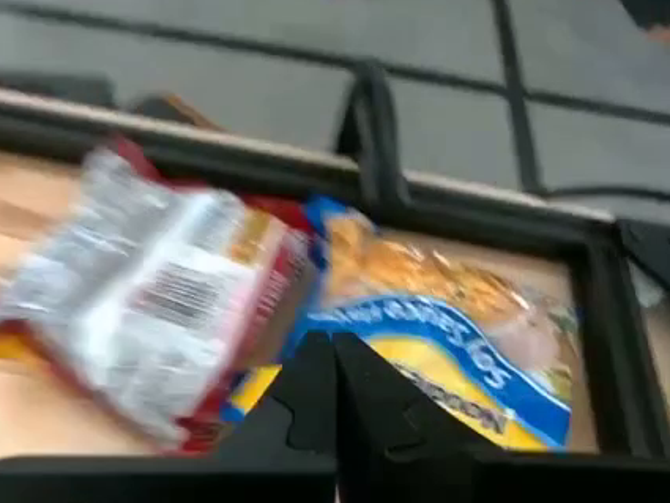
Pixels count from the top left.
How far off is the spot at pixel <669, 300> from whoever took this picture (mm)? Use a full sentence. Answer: The camera is separated from the spot at pixel <669, 300> by 276 millimetres.
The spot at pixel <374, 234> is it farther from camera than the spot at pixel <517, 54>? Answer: No.
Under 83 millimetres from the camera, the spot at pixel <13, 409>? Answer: No.
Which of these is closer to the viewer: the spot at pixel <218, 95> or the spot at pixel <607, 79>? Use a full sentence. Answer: Checking the spot at pixel <218, 95> against the spot at pixel <607, 79>, the one with less depth is the spot at pixel <218, 95>.
